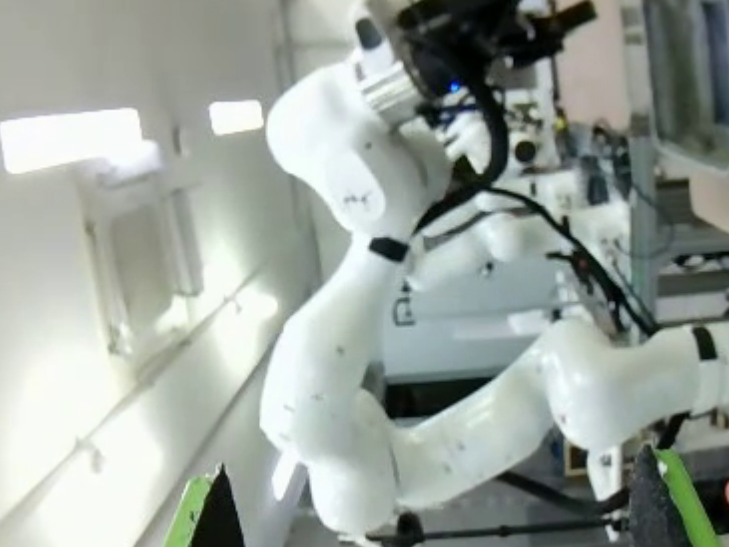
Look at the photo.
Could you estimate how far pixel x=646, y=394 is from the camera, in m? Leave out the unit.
0.822
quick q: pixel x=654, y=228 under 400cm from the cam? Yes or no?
Yes.
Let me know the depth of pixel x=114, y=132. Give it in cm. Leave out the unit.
300.3
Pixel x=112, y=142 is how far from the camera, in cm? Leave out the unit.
299.4
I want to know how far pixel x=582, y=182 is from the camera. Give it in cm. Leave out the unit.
231.8
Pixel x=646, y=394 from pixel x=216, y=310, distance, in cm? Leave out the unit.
337.2
